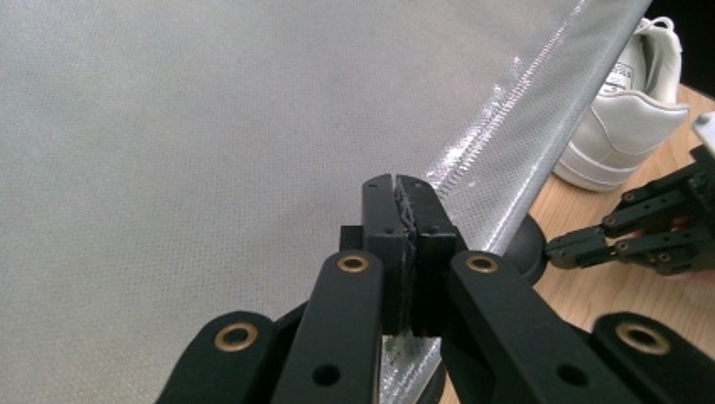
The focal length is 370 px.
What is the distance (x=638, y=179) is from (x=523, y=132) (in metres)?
0.322

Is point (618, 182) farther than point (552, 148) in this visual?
Yes

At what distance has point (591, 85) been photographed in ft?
0.446

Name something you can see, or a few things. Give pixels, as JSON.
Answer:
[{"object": "silvery top shelf", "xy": [169, 127]}]

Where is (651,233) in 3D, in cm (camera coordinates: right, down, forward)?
(20.5, 2.2, 25.3)

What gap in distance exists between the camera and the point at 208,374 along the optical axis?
51 millimetres

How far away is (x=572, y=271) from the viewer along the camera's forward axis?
1.042 ft

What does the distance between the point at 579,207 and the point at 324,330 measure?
14.29 inches

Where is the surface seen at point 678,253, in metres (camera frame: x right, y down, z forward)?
(0.202, 0.032, 0.228)

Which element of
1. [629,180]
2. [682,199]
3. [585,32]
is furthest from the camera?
[629,180]

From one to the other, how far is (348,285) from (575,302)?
0.308m

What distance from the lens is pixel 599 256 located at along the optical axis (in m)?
0.258

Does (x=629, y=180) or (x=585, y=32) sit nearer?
(x=585, y=32)

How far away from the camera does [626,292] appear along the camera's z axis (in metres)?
0.313

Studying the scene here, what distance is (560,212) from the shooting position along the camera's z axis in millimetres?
344

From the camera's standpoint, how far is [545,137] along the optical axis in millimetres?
127

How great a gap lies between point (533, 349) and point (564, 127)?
9.9 centimetres

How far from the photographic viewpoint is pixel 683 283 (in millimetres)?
321
